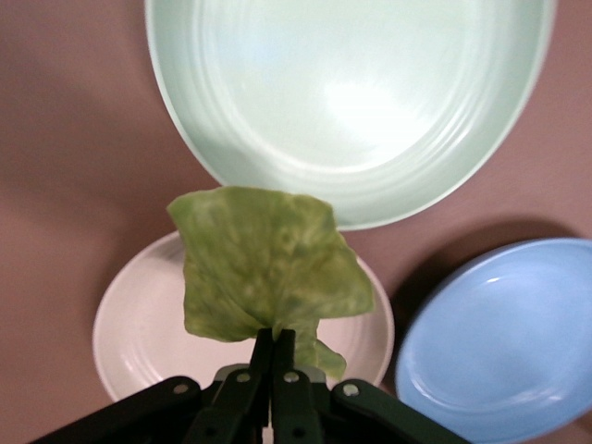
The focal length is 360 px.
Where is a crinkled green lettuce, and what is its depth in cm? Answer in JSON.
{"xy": [270, 263], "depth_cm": 14.7}
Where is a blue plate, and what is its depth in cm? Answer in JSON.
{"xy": [494, 364], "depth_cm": 29.2}
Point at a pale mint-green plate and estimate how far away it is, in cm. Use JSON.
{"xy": [366, 106], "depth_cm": 20.3}
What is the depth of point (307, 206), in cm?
14.7
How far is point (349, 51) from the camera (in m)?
0.190
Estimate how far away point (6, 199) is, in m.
0.205
